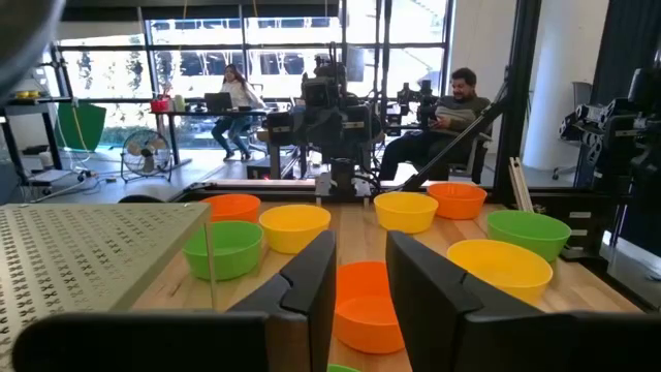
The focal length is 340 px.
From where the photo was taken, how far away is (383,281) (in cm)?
42.1

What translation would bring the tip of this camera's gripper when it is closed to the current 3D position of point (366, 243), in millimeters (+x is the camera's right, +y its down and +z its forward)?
(47, 74, 470)

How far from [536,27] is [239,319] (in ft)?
2.717

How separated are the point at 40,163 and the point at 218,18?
9.365 ft

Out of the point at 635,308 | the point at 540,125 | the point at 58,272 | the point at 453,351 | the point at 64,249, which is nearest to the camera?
the point at 453,351

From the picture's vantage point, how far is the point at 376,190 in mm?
795

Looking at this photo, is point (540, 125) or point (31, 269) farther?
point (540, 125)

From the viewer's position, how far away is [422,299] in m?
0.075

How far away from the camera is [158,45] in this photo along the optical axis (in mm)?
4011

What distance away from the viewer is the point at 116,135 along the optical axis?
441.5 centimetres

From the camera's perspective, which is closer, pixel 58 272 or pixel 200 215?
pixel 58 272

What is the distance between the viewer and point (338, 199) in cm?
77.5

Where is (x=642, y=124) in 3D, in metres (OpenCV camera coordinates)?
(0.595, -0.125, 0.635)

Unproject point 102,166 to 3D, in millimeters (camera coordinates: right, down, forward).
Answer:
(-3078, -302, 4433)

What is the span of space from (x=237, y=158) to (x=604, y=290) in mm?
4132

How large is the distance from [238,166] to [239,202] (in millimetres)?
3424

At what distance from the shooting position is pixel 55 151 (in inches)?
162.61

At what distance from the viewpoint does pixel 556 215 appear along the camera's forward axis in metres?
0.771

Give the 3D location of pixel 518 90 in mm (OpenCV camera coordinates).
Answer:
(391, -208, 697)

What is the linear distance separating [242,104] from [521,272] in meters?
3.764

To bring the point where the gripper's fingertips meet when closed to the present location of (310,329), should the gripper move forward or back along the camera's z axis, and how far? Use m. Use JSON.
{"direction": "back", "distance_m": 0.050}

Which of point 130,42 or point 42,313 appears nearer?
point 42,313

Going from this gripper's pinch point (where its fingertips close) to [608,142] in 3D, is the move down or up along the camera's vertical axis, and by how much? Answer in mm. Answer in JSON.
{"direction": "up", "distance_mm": 116}

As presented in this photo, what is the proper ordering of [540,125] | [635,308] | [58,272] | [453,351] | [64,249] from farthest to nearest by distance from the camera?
[540,125] > [635,308] > [64,249] > [58,272] > [453,351]

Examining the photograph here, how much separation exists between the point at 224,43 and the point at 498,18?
10.067ft

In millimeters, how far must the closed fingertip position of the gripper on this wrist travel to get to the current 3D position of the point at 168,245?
220

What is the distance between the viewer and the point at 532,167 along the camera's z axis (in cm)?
399.5
